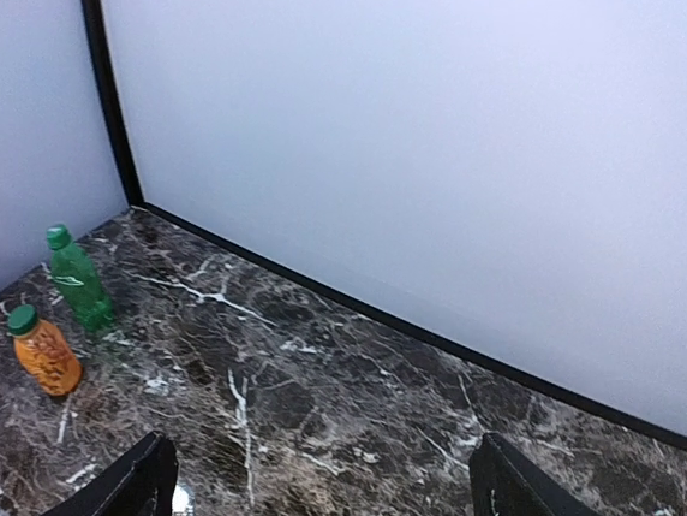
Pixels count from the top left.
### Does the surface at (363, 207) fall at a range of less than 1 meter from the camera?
Yes.

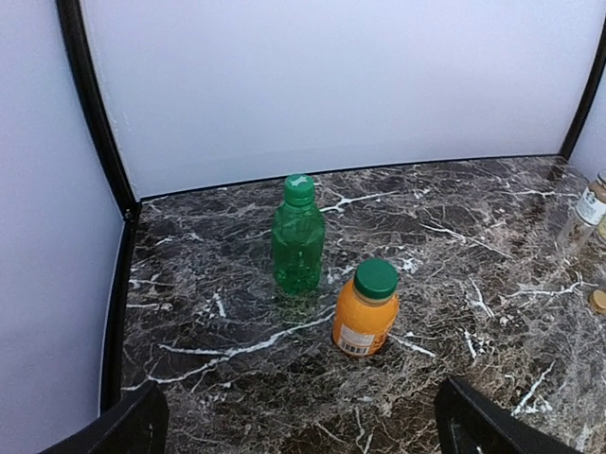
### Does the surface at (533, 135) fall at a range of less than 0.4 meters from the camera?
No.

